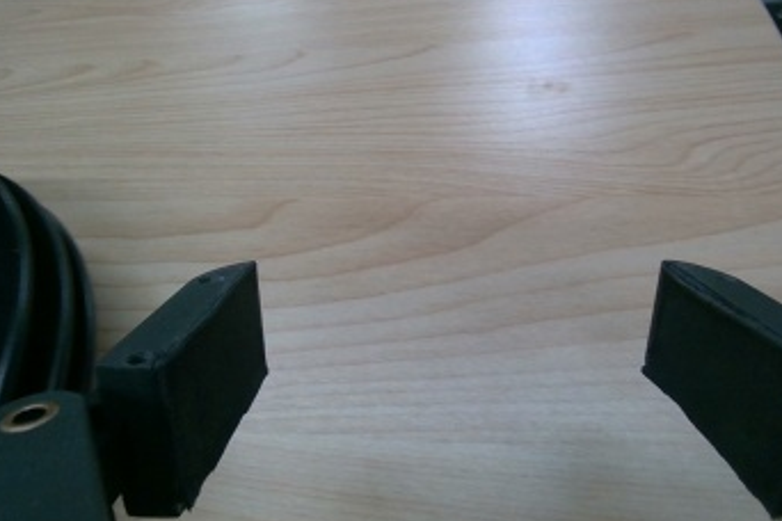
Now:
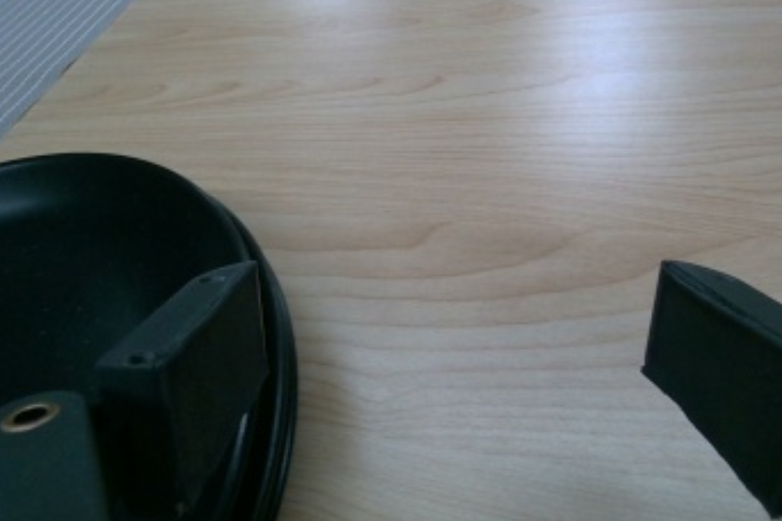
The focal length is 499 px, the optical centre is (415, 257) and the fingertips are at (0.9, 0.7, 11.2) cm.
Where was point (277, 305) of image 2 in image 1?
[87, 296]
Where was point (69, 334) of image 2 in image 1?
out of view
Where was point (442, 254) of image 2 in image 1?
[285, 232]
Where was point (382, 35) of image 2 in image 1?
[247, 11]
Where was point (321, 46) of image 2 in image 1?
[183, 24]
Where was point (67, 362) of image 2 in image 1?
out of view
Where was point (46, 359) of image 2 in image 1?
out of view
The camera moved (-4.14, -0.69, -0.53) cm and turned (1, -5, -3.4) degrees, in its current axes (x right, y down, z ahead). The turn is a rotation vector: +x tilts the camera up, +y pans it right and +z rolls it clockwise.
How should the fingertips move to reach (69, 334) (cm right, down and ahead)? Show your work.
In image 1: out of view, so can't triangulate
Depth by eye ≈ 17.7 cm
Right of the camera = (x - centre x) × depth / focal length = (69 - 415) × 17.7 / 499 = -12.3 cm
Down from the camera = (y - centre y) × depth / focal length = (334 - 257) × 17.7 / 499 = 2.7 cm
Offset = (right, down, depth) - fingertips = (-12.3, 2.7, 17.7) - (0.9, 0.7, 11.2) = (-13.2, 2.0, 6.5) cm
Is that point where the fingertips would close? no
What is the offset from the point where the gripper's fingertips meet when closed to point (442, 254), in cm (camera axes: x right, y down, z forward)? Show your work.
In image 1: (285, 232)
Lens distortion: small
With the camera's turn undone = (285, 232) rotated by (-1, 5, 3.4) degrees = (332, 235)
Shift in x = 332 - 442 = -110 px
Pixels from centre = 332 - 415 = -83 px
Depth = (focal length × move right - pixels from centre × move ahead) / shift = (499 × (-4.14) - (-83) × (-0.53)) / (-110) = (-2065.86 - 43.99) / (-110) = -2109.85 / (-110) = 19.2 cm
Right of the camera = (x - centre x) × depth / focal length = (442 - 415) × 19.2 / 499 = 1.0 cm
Down from the camera = (y - centre y) × depth / focal length = (254 - 257) × 19.2 / 499 = -0.1 cm
Offset = (right, down, depth) - fingertips = (1.0, -0.1, 19.2) - (0.9, 0.7, 11.2) = (0.1, -0.8, 8.0) cm
Is that point where the fingertips would close? no
